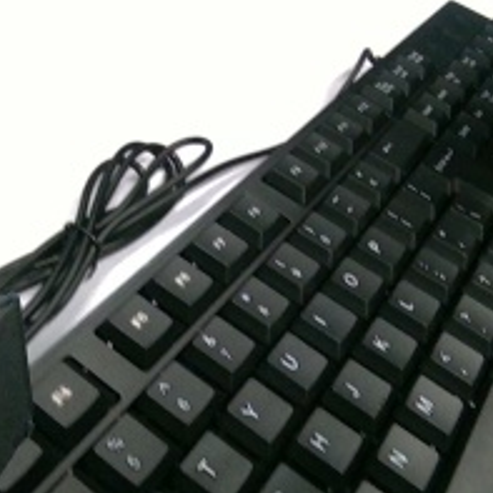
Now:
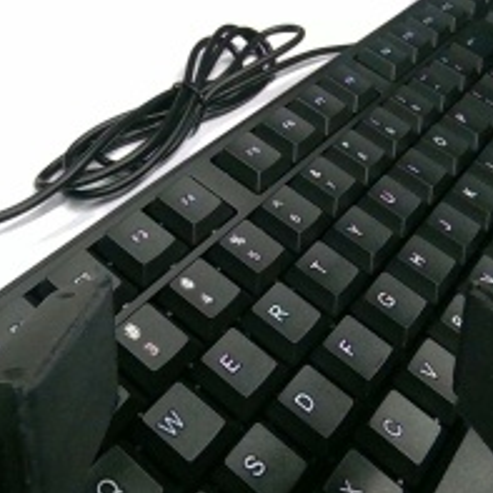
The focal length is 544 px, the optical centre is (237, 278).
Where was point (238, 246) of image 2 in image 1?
[116, 450]
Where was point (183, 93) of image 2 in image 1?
[75, 236]
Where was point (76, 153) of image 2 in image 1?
out of view
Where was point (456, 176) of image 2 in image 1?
[369, 318]
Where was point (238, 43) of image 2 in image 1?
[144, 160]
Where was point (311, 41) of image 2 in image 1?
[226, 146]
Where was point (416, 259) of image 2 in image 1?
[318, 440]
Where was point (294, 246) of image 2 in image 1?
[182, 436]
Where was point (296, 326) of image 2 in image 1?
out of view
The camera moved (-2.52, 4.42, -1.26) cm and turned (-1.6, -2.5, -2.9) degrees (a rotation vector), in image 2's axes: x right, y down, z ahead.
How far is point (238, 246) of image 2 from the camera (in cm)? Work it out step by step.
Same point in image 1: (116, 450)
Lens distortion: small
Corrected for the turn = (116, 450) rotated by (1.6, 2.5, 2.9) degrees = (134, 426)
Shift in y = 426 − 246 = 180 px
Pixels from centre = 426 − 278 = 148 px
Depth = (focal length × move down − pixels from centre × move ahead) ÷ shift = (544 × 4.42 − 148 × (-1.26)) ÷ 180 = (2404.48 − (-186.48)) ÷ 180 = 2590.96 ÷ 180 = 14.4 cm
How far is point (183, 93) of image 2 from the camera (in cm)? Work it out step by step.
Same point in image 1: (75, 236)
Lens distortion: small
Corrected for the turn = (75, 236) rotated by (1.6, 2.5, 2.9) degrees = (103, 214)
Shift in y = 214 − 93 = 121 px
Pixels from centre = 214 − 278 = -64 px
Depth = (focal length × move down − pixels from centre × move ahead) ÷ shift = (544 × 4.42 − (-64) × (-1.26)) ÷ 121 = (2404.48 − 80.64) ÷ 121 = 2323.84 ÷ 121 = 19.2 cm
